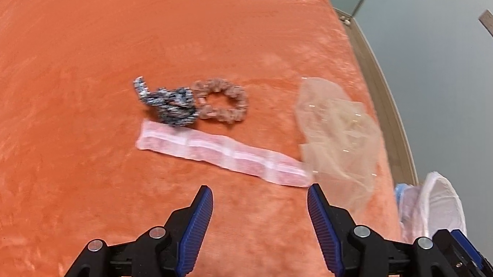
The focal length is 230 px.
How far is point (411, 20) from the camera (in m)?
1.124
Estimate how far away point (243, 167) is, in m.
0.261
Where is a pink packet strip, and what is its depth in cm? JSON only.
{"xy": [221, 154], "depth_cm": 25.8}
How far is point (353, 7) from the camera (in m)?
1.765
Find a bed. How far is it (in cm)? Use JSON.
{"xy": [148, 21], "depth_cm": 33.6}
